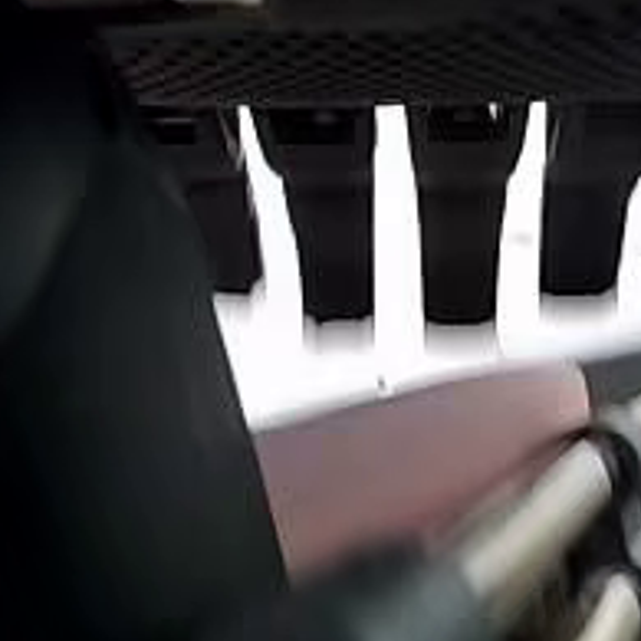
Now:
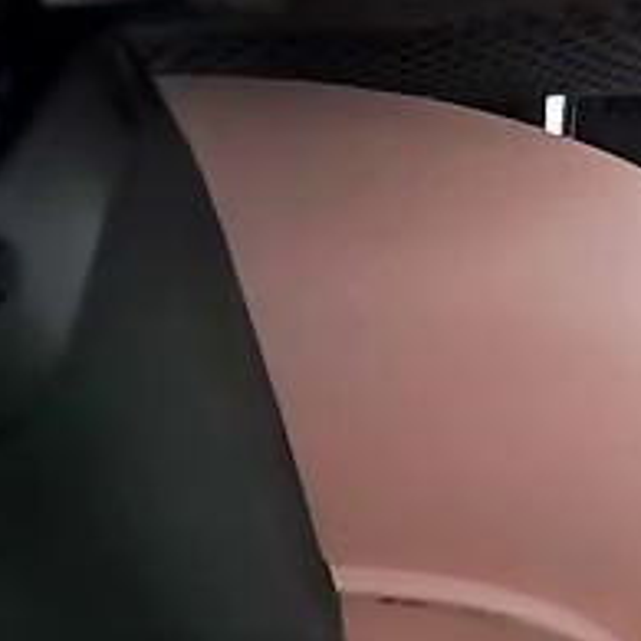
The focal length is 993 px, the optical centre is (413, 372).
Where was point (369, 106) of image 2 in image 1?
moved
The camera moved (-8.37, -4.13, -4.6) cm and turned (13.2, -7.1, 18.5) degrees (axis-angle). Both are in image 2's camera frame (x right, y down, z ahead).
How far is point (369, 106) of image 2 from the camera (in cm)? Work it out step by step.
Match in image 1: it moved, so can't triangulate
Depth ≈ 8.3 cm
